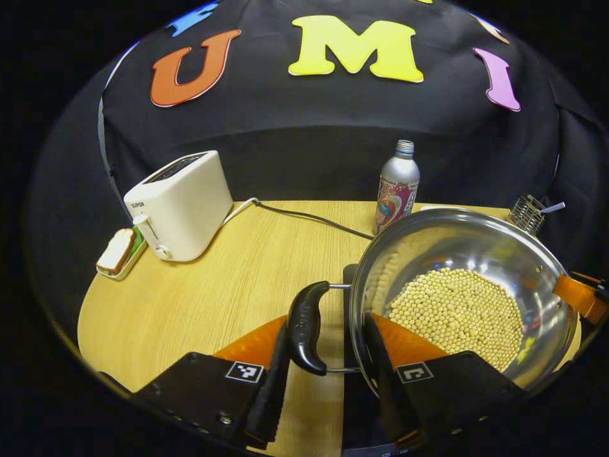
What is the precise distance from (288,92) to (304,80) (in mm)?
51

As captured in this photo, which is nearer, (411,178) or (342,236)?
(411,178)

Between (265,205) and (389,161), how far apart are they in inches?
11.97

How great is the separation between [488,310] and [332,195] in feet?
1.627

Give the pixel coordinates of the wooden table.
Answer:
(217, 298)

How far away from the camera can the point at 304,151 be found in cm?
49.3

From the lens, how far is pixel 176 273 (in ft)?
0.989

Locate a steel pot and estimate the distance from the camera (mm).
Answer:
(470,251), 197 mm

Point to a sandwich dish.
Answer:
(116, 252)

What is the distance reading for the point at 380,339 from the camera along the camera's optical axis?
9.5 centimetres

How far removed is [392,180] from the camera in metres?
0.256

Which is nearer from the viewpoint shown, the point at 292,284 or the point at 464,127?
the point at 292,284

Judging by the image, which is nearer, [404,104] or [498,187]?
[404,104]

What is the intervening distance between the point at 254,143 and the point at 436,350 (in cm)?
56.4

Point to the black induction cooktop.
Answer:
[351,405]

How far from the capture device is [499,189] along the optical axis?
447 millimetres

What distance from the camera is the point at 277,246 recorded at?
1.133 ft

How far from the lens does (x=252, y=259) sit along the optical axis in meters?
0.323

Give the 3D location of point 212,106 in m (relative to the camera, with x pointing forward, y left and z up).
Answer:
(0.406, 0.262, 0.364)

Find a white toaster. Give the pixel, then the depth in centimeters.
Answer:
(178, 206), 27.1 centimeters

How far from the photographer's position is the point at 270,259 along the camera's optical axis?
32.0 centimetres

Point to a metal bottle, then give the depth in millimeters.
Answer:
[397, 186], 256 millimeters

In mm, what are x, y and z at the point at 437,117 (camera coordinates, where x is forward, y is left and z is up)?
(382, -342, 352)
